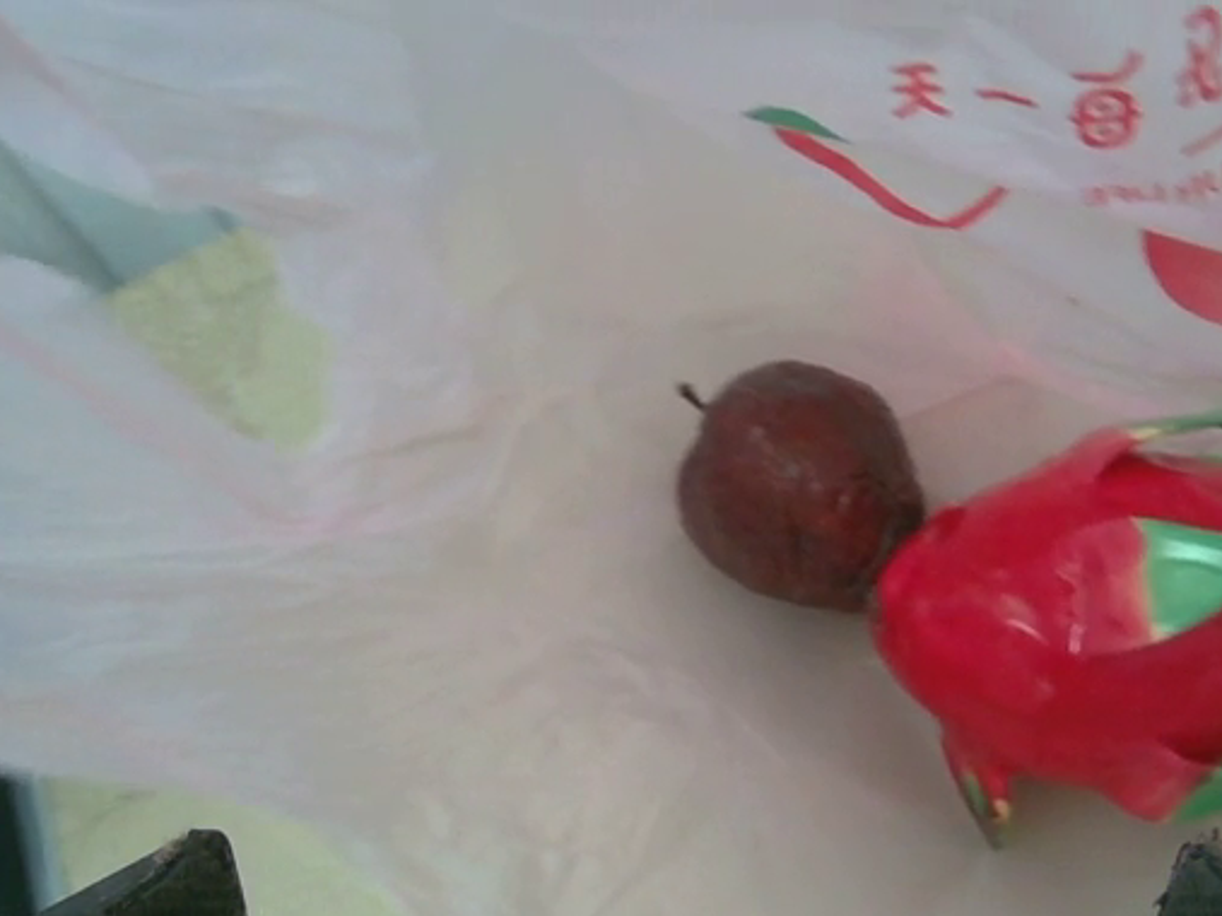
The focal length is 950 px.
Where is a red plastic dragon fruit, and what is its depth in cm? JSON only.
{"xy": [1109, 623], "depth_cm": 21.1}
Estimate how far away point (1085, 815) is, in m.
0.279
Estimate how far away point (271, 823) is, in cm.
32.1
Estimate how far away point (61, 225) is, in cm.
53.7
